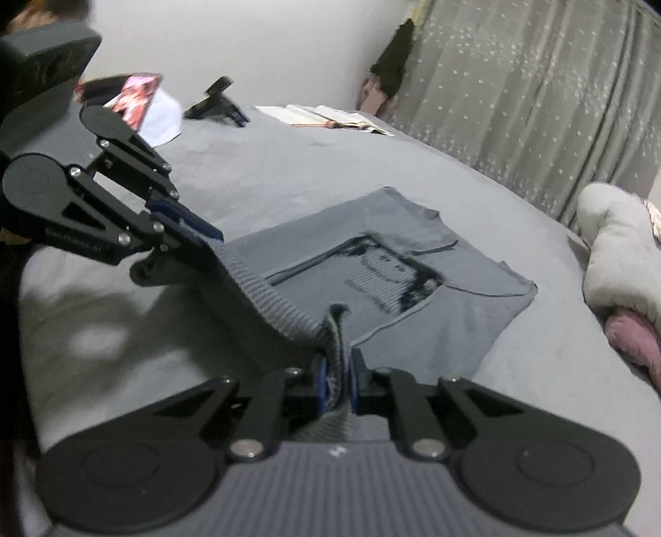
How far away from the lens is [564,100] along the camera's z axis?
59.42 inches

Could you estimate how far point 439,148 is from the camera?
230.0 cm

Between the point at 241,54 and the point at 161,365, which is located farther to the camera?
the point at 241,54

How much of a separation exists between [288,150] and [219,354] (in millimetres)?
605

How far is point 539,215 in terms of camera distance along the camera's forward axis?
111.4cm

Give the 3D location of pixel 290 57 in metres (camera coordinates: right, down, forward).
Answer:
(-0.320, -1.561, 1.667)

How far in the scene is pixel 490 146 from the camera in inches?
80.10

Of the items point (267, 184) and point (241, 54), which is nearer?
point (267, 184)

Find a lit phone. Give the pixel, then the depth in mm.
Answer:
[136,99], 386 mm

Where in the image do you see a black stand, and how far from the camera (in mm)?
[215, 103], 766 mm

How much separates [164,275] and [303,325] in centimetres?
10.2

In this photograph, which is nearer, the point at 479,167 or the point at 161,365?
the point at 161,365

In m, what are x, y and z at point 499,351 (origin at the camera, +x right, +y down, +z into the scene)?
(0.187, 0.077, 0.314)

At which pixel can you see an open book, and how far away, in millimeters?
[331, 118], 1196 millimeters

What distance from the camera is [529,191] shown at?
1973 millimetres

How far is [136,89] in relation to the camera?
38.0cm

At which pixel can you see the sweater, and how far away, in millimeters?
(413,269), 389 millimeters

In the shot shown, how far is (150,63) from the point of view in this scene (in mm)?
1088

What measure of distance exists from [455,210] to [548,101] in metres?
2.018

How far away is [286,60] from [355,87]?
78.4 cm

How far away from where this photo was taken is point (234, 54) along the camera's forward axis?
4.594ft
